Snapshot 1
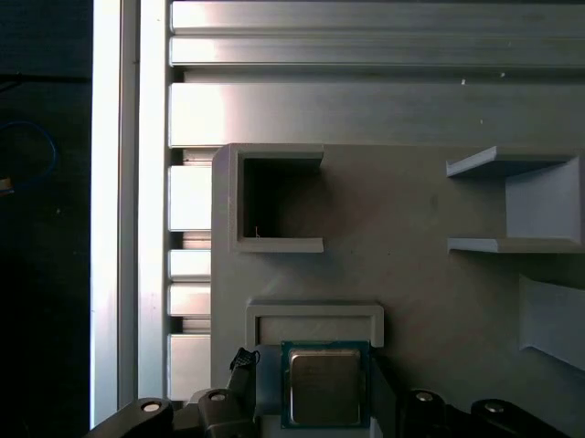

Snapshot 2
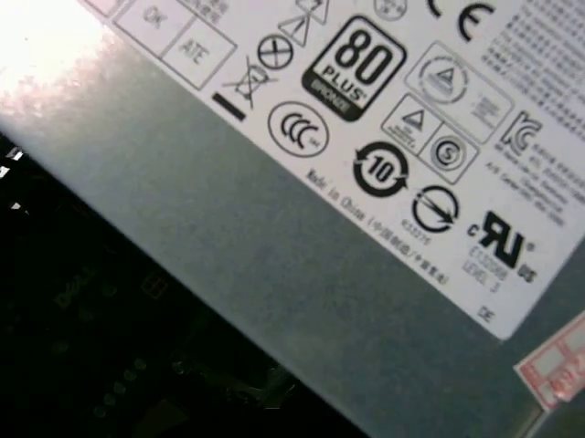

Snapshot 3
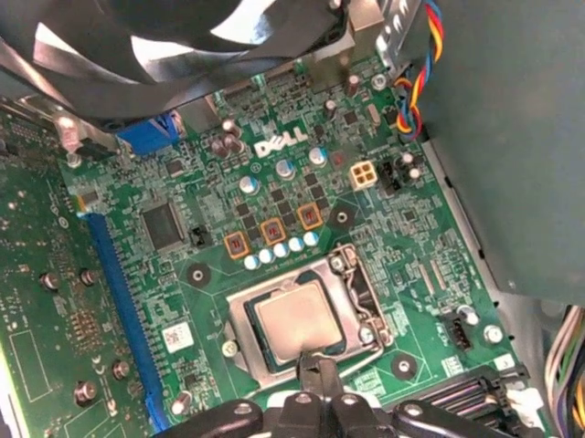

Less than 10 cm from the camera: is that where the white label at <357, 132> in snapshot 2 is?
Yes.
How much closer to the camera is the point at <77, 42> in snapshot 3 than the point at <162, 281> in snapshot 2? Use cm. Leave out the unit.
8.4
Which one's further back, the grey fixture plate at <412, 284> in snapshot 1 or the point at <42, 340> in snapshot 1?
point at <42, 340> in snapshot 1
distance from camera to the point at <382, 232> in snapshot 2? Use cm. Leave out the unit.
4.4
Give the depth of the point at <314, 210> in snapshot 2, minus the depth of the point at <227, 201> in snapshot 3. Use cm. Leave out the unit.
-13.7
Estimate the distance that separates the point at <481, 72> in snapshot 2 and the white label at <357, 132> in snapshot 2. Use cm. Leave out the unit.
1.8
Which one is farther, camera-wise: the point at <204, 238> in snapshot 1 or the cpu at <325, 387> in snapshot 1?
point at <204, 238> in snapshot 1
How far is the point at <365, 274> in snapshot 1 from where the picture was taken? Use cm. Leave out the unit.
16.4
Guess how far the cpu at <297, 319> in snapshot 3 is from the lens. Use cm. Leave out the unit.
16.7
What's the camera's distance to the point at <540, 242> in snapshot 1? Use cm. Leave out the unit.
12.7
